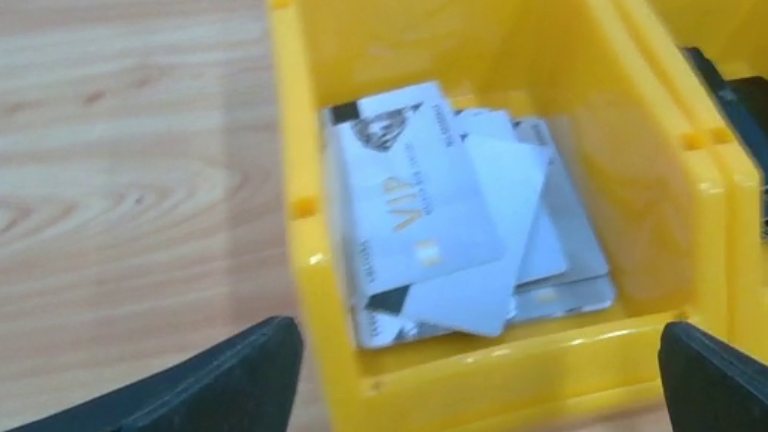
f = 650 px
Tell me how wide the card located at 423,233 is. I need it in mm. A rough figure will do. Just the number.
50
